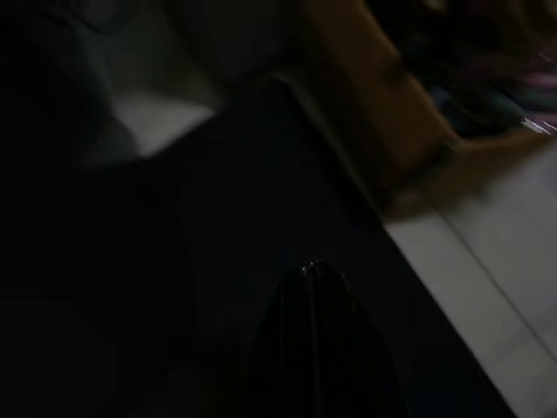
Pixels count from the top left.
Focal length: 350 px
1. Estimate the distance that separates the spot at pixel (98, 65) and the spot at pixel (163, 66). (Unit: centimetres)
14.9
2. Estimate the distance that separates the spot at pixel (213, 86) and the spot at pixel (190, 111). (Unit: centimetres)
8.5
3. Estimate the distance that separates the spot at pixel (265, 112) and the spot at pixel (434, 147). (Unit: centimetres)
50.5
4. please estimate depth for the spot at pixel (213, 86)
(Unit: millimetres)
870
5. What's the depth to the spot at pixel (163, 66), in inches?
33.9
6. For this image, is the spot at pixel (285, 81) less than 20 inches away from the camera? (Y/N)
N.
